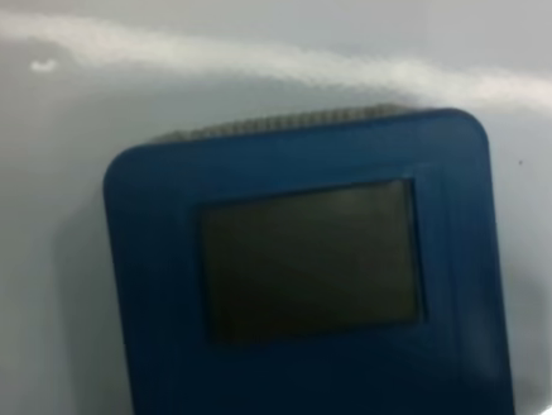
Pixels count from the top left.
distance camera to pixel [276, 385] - 0.11 meters.
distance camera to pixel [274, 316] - 0.11 meters.
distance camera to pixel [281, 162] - 0.11 meters.
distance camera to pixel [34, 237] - 0.12 meters.
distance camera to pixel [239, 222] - 0.11 meters.
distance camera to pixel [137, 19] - 0.12 meters.
